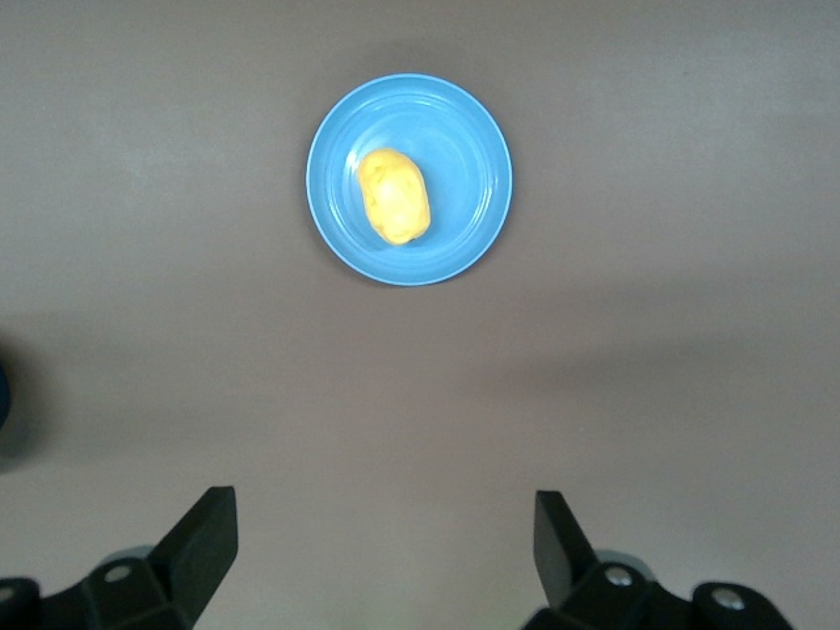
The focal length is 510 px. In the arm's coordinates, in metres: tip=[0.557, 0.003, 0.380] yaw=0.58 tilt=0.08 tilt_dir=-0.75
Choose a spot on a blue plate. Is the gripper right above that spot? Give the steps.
Blue plate: pixel (418, 114)
Spot straight below the gripper: (402, 304)
Offset right in the image ≈ 0.019 m
Offset up in the image ≈ 0.188 m
Image right, in the arm's axes = (cos(yaw), sin(yaw)) = (cos(0.58), sin(0.58)) = (0.836, 0.548)
Image up, in the arm's axes = (-sin(yaw), cos(yaw)) = (-0.548, 0.836)
Move = offset right × image right + offset up × image up = 0.019 × (0.836, 0.548) + 0.188 × (-0.548, 0.836) = (-0.087, 0.168) m
Target = tip + move = (0.557, 0.003) + (-0.087, 0.168) = (0.470, 0.171) m
Length of the move = √((-0.087)² + 0.168²) = 0.189 m
Lined up (within 0.02 m)? 0.189 ≥ 0.02, so no
